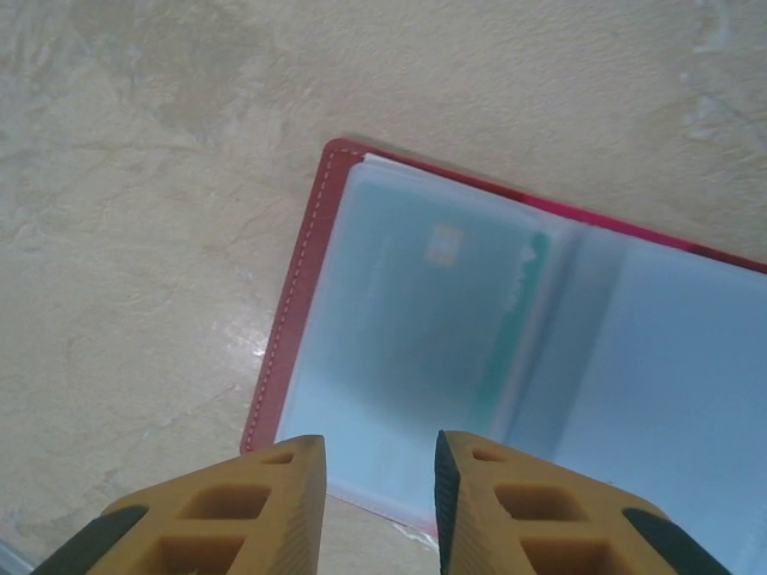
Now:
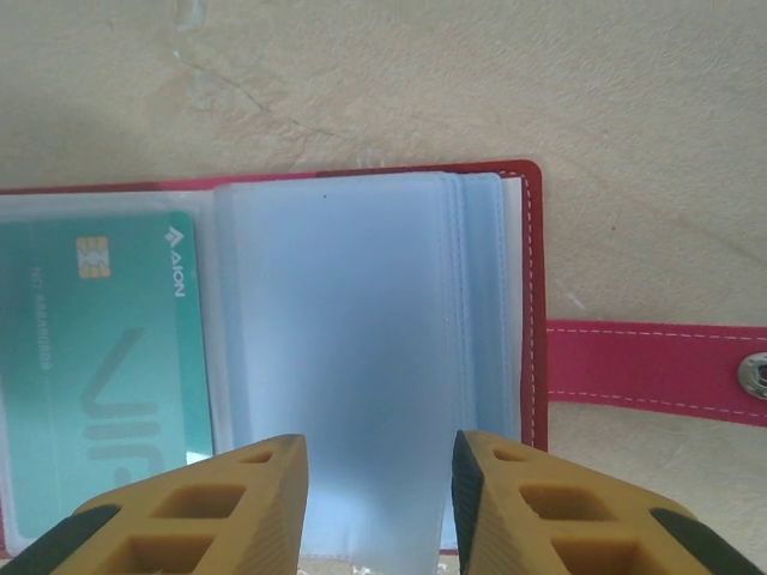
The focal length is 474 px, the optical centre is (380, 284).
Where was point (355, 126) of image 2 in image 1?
out of view
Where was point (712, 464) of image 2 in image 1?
out of view
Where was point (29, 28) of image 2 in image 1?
[524, 26]
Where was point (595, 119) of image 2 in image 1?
out of view
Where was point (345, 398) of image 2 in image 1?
out of view
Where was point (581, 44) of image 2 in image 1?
out of view
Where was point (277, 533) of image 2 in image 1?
on the gripper
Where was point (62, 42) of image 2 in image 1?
[556, 45]
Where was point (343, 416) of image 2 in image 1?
out of view
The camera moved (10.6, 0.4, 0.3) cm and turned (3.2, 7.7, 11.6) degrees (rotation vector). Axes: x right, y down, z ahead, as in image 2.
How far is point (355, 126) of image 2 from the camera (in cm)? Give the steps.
Same point in image 1: out of view, so can't triangulate
Estimated depth ≈ 12.6 cm
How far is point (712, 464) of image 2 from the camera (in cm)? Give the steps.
Same point in image 1: out of view, so can't triangulate
Estimated depth ≈ 12.4 cm
